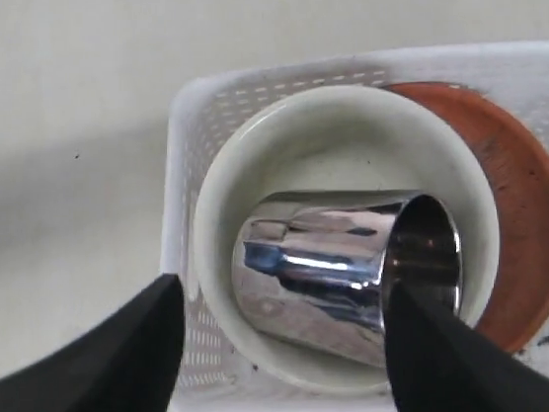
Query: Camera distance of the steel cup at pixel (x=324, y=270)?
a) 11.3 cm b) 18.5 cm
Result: b
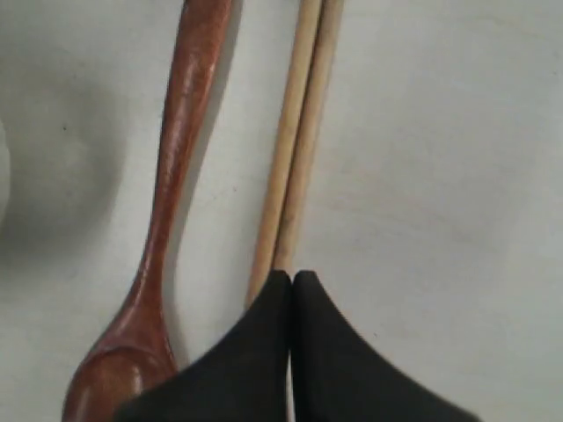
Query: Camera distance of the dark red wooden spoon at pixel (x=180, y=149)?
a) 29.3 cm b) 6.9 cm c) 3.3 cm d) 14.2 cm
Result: d
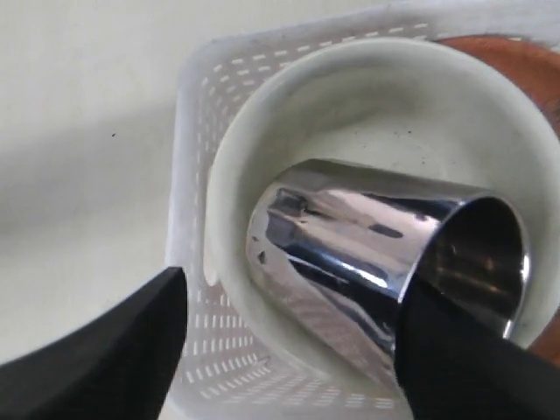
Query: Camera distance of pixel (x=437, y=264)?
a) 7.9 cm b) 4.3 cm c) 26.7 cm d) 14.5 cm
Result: d
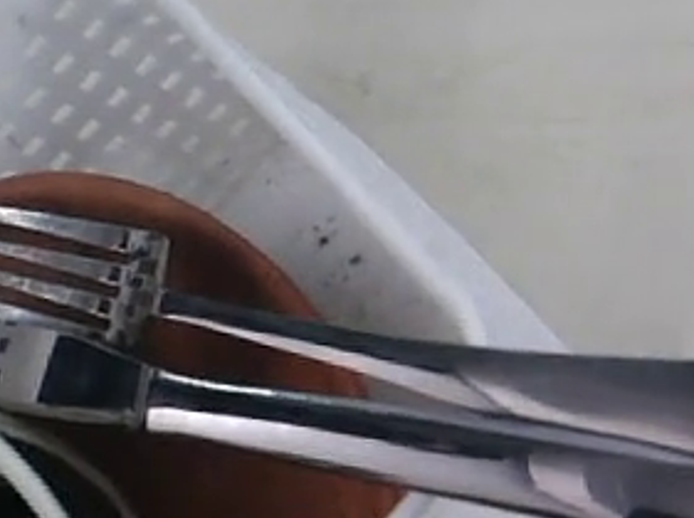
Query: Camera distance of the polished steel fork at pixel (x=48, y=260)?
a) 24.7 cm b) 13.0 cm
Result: a
